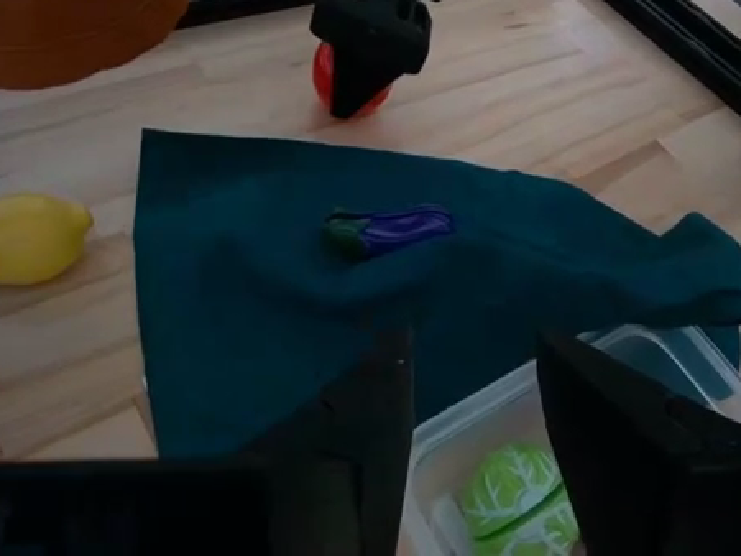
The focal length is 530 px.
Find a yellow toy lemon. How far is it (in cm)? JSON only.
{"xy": [22, 234], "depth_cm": 24.2}
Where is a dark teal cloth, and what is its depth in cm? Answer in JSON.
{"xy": [255, 301], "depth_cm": 27.6}
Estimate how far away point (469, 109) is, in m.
0.412
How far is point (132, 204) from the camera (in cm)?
30.1
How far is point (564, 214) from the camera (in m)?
0.368
